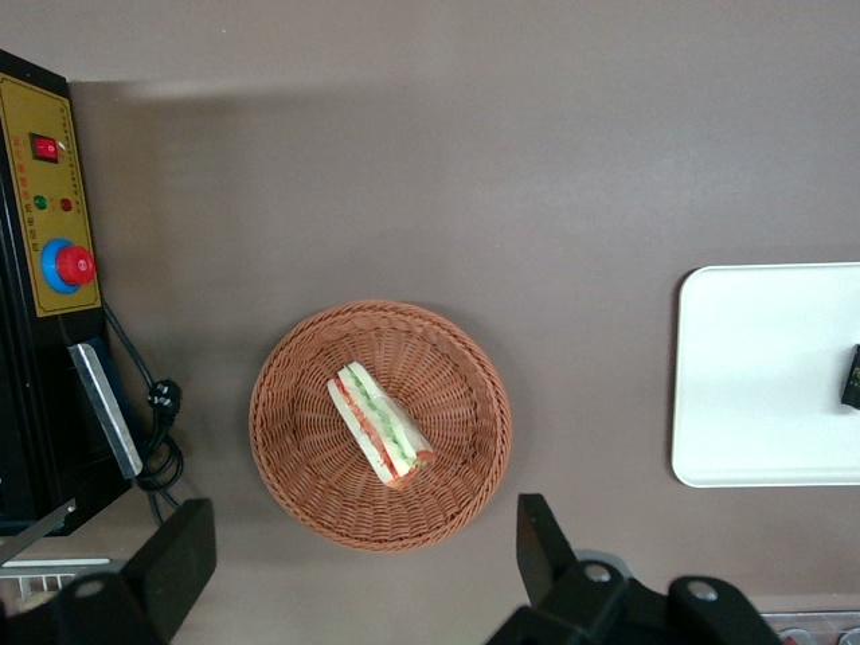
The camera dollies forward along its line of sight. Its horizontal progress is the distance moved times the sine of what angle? 9 deg
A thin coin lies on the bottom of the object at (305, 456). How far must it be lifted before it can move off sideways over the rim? 43 mm
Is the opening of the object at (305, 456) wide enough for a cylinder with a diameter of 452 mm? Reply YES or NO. NO
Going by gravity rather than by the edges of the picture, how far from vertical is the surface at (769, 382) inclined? 89 deg
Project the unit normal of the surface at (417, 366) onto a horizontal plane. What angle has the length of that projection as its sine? 4 deg
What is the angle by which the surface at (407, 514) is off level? 44 deg
